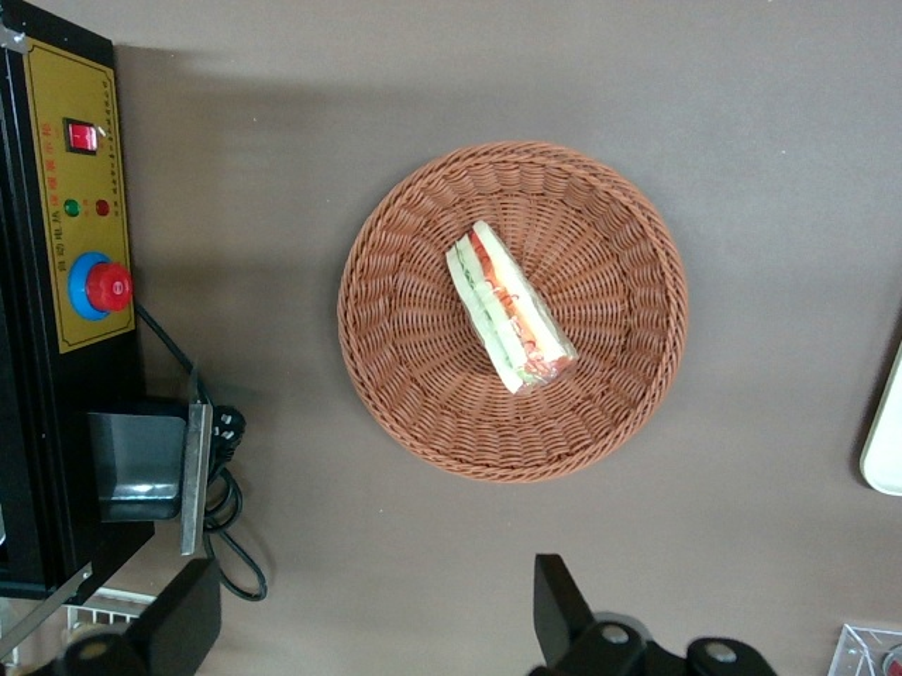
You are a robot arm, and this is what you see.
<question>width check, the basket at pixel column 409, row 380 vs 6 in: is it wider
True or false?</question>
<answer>True.</answer>
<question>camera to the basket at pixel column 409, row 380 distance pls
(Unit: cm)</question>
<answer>It's roughly 52.3 cm from the lens.</answer>
